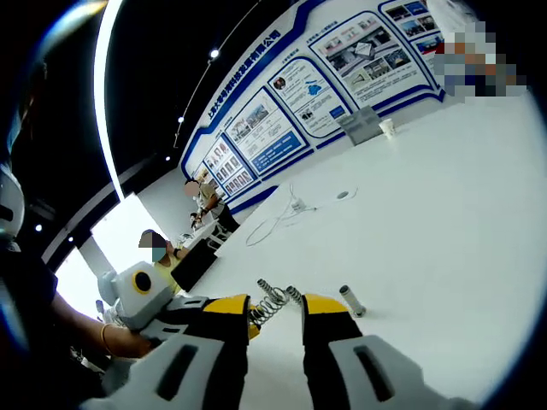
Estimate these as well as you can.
For my depth test, please say which of point (324, 250) and point (344, 201) is the farther object.
Answer: point (344, 201)
How far does the camera sit from point (256, 194) (cm)?
Answer: 356.9 cm
Depth ordering question: point (243, 302) in front of point (279, 352) relative to the camera? Yes or no?
Answer: yes
